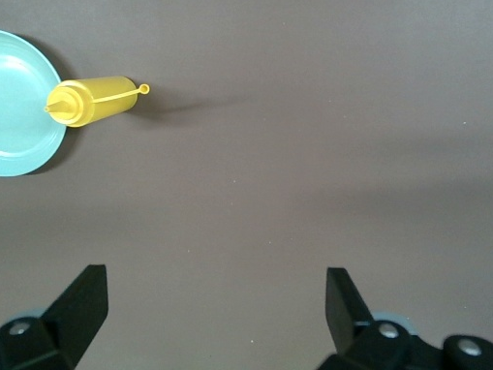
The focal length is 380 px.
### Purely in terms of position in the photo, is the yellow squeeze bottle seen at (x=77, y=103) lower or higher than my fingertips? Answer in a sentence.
In the photo, the yellow squeeze bottle seen at (x=77, y=103) appears higher than the fingertips.

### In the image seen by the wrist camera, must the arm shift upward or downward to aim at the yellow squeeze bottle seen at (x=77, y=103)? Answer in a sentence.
Shift up.

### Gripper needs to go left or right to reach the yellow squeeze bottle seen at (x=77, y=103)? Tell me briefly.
Left.

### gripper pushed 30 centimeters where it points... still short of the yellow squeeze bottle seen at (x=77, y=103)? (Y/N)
N

